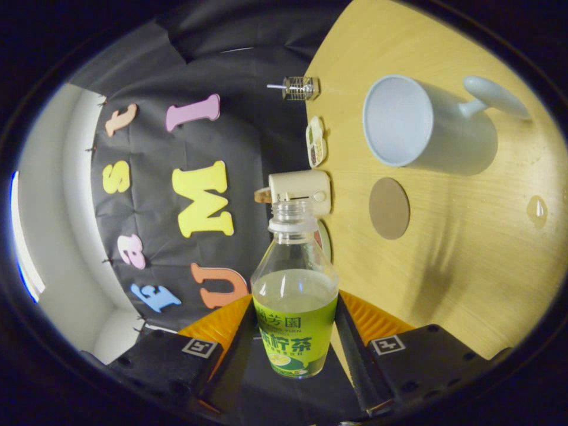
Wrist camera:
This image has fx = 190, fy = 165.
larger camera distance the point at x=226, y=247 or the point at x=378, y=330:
The point at x=226, y=247
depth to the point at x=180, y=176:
764 mm
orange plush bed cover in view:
No
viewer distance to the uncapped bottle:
100 mm
